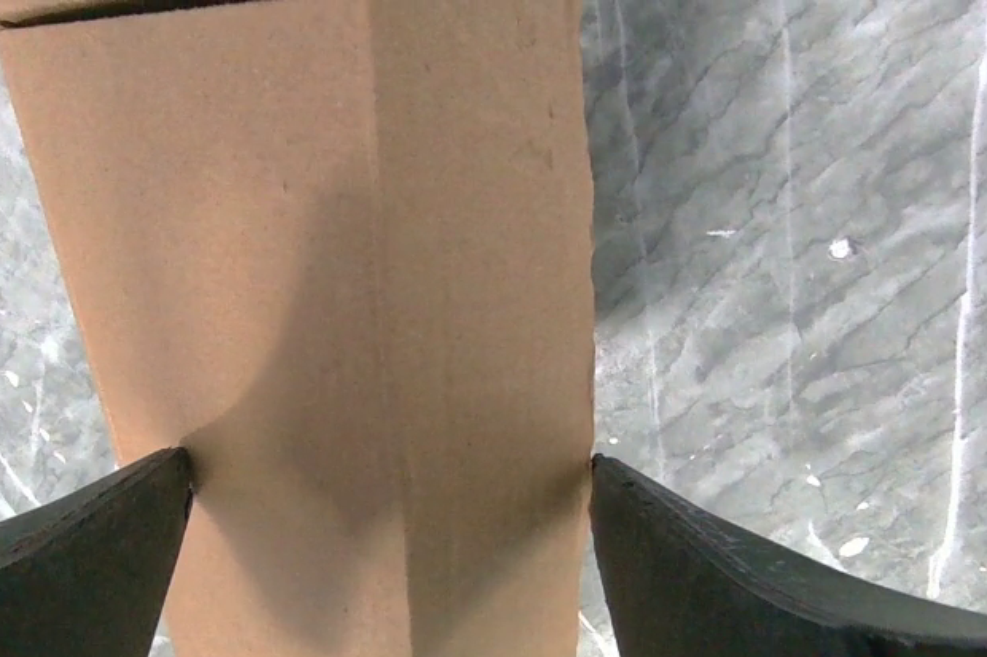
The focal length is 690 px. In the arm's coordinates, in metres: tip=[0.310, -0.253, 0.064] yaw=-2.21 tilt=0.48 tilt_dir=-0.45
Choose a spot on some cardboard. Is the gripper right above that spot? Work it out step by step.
Cardboard: at (311, 167)
Where the gripper would land: (387, 466)
Error right in the picture: about -0.007 m
Error up in the picture: about 0.066 m
Picture right, in the arm's axes = (cos(yaw), sin(yaw)) = (cos(-2.21), sin(-2.21)) = (-0.597, -0.803)
Picture up, in the arm's axes = (-sin(yaw), cos(yaw)) = (0.803, -0.597)
Move = error right * picture right + error up * picture up = -0.007 * (-0.597, -0.803) + 0.066 * (0.803, -0.597) = (0.057, -0.034) m
Target = tip + move = (0.310, -0.253) + (0.057, -0.034) = (0.367, -0.287) m
Distance to move = sqrt(0.057^2 + (-0.034)^2) = 0.066 m
Lined up (within 0.02 m)? 0.066 >= 0.02, so no
